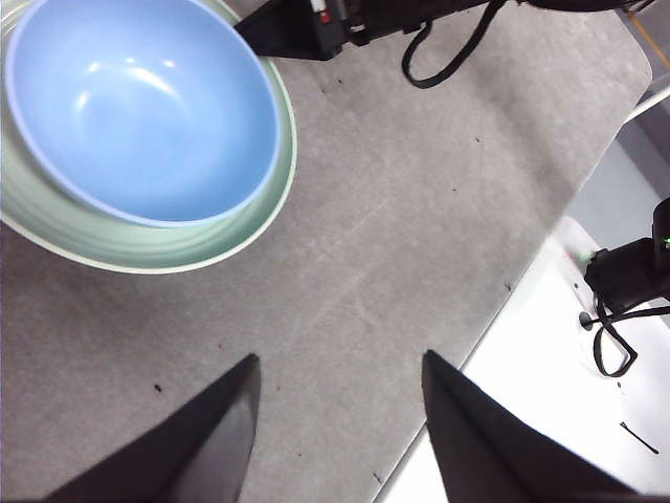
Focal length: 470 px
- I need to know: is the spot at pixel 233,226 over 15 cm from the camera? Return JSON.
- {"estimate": true}
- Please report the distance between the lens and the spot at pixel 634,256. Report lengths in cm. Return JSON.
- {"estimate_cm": 47.5}
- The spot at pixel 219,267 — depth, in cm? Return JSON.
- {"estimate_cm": 32.3}
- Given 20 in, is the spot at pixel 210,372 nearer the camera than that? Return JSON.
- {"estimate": true}
